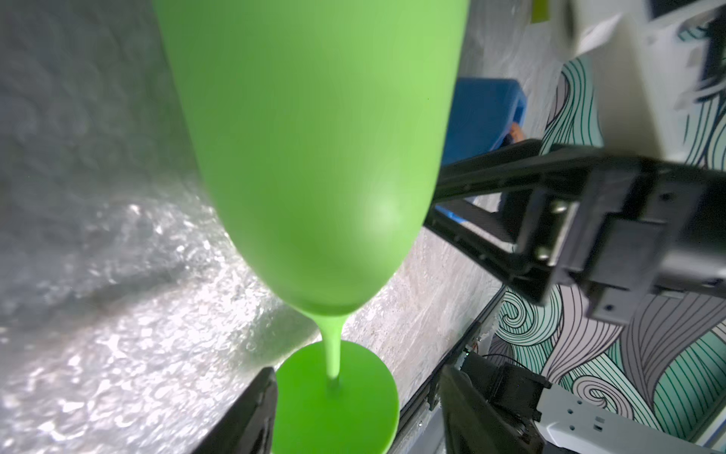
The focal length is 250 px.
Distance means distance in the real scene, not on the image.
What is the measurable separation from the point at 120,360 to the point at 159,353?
0.012 meters

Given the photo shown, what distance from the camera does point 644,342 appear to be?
1.705ft

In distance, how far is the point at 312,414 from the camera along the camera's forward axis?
119 mm

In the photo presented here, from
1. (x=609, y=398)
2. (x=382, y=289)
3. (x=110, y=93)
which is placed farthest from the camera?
(x=609, y=398)

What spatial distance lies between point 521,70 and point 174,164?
0.396 metres

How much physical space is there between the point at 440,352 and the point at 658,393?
0.518 m

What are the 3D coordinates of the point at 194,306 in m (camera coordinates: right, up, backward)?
(-0.074, -0.032, -0.114)

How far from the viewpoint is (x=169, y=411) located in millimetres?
120

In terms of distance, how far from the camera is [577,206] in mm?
102

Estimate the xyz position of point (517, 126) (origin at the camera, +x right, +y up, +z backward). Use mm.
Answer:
(133, 81, -213)

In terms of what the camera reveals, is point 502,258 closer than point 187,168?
No

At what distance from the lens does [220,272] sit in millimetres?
119

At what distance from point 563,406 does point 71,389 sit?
0.501 metres

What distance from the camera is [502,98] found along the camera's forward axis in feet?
0.655

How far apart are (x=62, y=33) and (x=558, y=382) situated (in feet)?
3.023

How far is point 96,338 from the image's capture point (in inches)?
3.66

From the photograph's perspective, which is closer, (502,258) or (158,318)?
(158,318)

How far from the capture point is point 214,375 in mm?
131

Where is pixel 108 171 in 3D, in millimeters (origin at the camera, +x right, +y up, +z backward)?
(-82, 18, -83)

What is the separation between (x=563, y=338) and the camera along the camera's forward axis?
0.615 meters

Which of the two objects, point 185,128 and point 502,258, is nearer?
point 185,128

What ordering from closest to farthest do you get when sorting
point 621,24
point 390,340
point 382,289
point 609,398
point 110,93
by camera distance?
point 110,93 < point 621,24 < point 382,289 < point 390,340 < point 609,398

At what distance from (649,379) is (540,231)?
725mm
